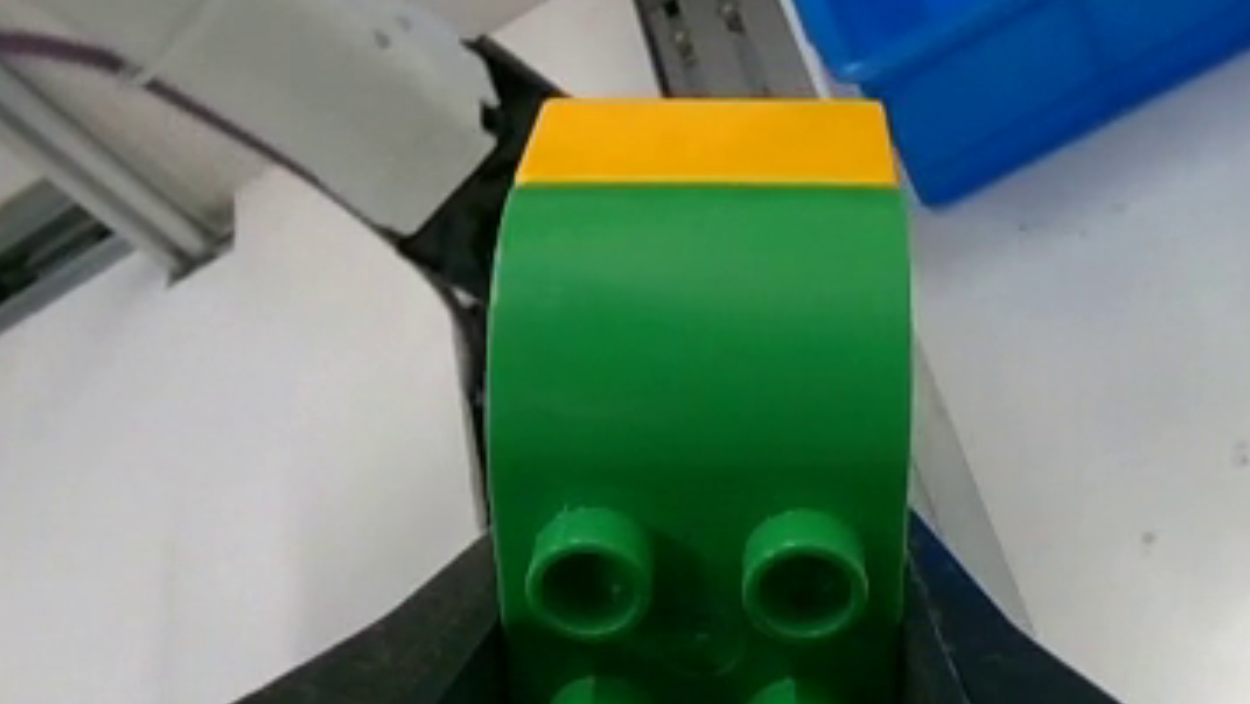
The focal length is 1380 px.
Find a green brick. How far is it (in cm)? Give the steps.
Pixel: (695, 337)
Endpoints: (491, 493), (905, 493)
Apparent span = 905 − 491 = 414 px
True span ≈ 3.1 cm
Depth = focal length × true span ÷ apparent span = 1380 × 3.1 ÷ 414 = 10.3 cm
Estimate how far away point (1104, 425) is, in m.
0.465
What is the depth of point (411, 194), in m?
0.444
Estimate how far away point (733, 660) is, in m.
0.111
